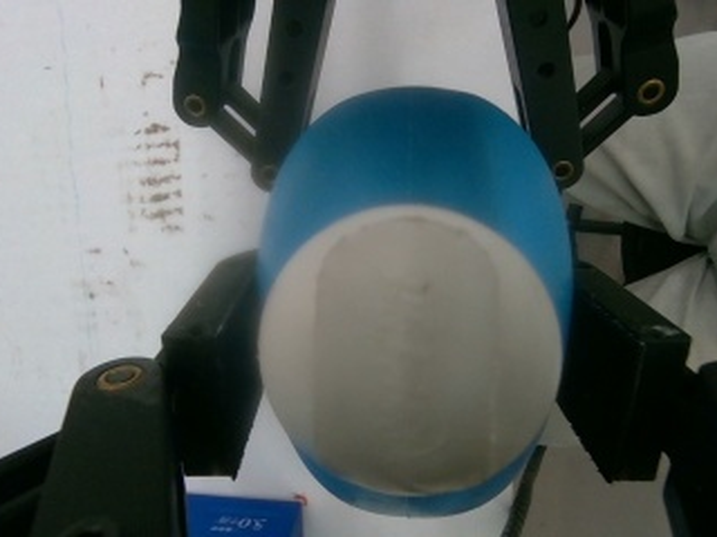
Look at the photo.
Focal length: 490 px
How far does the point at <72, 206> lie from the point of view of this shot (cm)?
33.0 cm
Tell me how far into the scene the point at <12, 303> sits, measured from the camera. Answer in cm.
34.4 cm
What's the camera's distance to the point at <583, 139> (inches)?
4.4 in
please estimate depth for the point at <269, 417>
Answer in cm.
33.6 cm
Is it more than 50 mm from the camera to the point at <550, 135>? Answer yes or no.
yes
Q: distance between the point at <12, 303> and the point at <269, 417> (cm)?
20.3 cm
